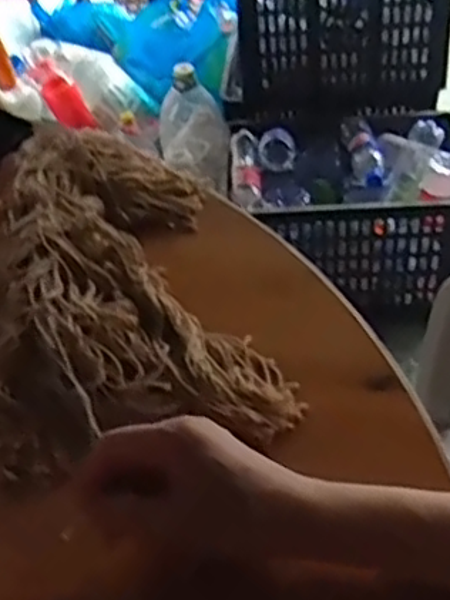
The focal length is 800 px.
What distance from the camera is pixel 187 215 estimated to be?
687 millimetres

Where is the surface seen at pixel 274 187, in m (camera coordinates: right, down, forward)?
(0.097, -0.216, 1.603)

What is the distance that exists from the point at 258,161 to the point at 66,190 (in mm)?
1032

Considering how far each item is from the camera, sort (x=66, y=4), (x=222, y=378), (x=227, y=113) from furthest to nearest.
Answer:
(x=66, y=4) → (x=227, y=113) → (x=222, y=378)

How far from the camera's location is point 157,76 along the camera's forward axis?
217.0 centimetres

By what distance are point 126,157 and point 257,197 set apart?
908 millimetres

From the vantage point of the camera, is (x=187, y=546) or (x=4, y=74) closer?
(x=187, y=546)

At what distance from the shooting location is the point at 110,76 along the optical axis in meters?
2.170

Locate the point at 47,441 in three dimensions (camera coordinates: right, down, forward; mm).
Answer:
(-110, 87, 494)

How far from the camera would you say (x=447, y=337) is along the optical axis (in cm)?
83.7

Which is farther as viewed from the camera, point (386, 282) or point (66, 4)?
point (66, 4)

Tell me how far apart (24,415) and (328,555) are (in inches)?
8.77

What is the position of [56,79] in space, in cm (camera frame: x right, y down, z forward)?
(-41.2, -53.5, 206.9)

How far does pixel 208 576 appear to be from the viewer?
38.2 centimetres

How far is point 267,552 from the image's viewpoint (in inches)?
14.91

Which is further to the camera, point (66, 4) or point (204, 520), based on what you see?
point (66, 4)

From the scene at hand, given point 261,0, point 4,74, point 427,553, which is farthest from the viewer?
point 261,0

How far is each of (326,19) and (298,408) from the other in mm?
1336

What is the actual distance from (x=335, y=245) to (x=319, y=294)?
1.000 m

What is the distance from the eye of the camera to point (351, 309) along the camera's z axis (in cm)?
58.7

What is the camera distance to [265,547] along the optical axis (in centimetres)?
37.9

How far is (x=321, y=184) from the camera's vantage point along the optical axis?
1.652 meters

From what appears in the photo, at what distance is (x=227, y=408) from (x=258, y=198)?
3.645 feet
